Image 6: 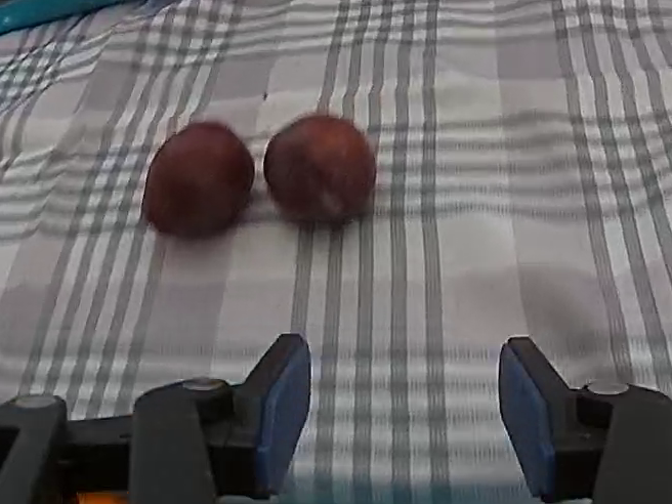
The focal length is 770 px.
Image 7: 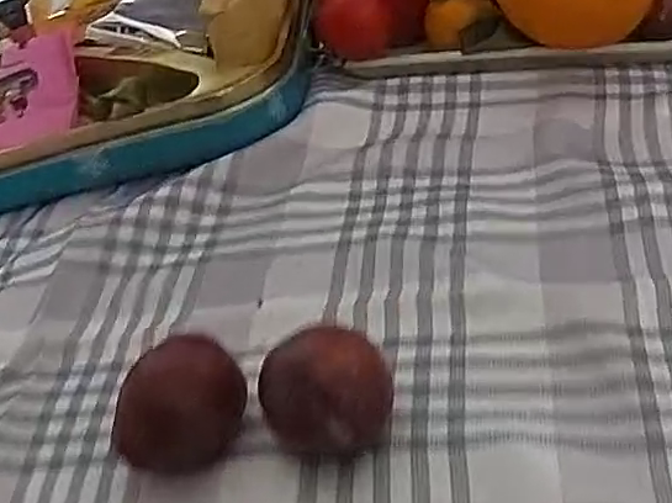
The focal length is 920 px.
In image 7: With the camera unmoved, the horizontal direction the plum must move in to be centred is right.
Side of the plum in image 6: left.
